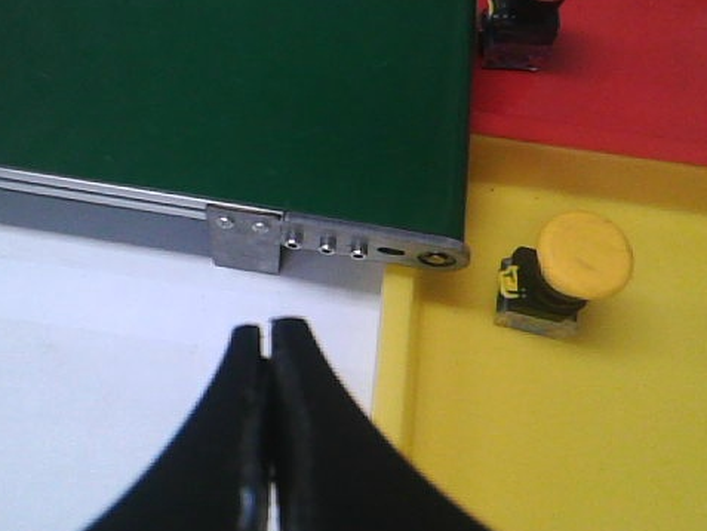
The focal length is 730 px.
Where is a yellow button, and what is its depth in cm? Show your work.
Pixel: (586, 257)
Edges: (539, 263), (630, 247)
Apparent span = sqrt((630 - 539)**2 + (263 - 247)**2) = 92 px
Real span ~ 3.7 cm
Distance from the camera = focal length * real span / apparent span = 730 * 3.7 / 92 = 29.4 cm
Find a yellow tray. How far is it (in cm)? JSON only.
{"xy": [596, 441], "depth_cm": 33.4}
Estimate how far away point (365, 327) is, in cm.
36.0
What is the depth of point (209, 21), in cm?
35.5
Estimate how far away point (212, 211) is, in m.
0.32
